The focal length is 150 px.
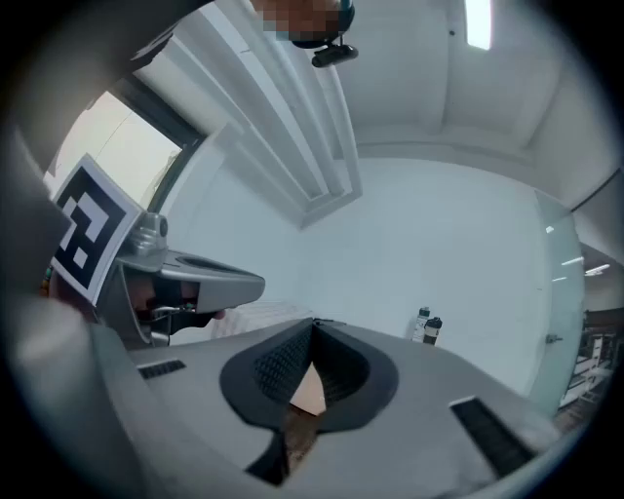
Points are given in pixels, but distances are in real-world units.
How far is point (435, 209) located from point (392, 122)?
1654mm

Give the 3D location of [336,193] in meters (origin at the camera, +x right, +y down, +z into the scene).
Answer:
(0.245, -0.526, 1.416)

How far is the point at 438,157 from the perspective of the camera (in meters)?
1.279

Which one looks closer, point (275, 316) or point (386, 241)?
point (275, 316)

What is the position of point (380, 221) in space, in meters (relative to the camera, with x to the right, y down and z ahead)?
(0.581, -0.205, 1.176)

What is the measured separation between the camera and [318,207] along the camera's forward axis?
1456 millimetres

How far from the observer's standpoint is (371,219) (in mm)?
1210

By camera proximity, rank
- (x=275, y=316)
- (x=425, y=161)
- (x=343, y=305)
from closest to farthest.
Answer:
(x=275, y=316), (x=343, y=305), (x=425, y=161)

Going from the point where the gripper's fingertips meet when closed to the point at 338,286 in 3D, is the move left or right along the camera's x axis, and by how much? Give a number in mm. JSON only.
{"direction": "right", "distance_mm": 215}

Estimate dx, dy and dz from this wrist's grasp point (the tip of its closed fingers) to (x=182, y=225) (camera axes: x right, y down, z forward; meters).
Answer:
(-0.543, -0.139, 0.394)

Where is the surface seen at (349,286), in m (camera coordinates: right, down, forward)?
(0.287, 0.313, 1.098)

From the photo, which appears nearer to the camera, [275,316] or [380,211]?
[275,316]

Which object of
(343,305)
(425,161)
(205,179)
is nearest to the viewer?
(205,179)

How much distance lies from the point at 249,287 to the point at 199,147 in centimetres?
99.0

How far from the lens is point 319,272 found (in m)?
1.222

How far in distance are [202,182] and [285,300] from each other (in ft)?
3.457

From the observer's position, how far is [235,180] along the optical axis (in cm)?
78.1

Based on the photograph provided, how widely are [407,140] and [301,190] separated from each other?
1.596 metres

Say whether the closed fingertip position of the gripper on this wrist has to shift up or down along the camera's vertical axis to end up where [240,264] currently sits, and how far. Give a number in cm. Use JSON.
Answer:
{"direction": "down", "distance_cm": 6.6}

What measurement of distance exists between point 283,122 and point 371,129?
66.14 inches

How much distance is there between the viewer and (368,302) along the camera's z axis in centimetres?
100.7

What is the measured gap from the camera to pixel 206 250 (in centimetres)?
67.2

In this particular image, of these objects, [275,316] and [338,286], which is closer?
[275,316]

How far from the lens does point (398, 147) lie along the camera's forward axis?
59.30 inches

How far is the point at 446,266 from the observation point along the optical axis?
2.854 ft

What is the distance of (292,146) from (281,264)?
0.967 m

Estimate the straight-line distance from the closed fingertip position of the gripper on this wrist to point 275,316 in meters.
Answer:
0.800
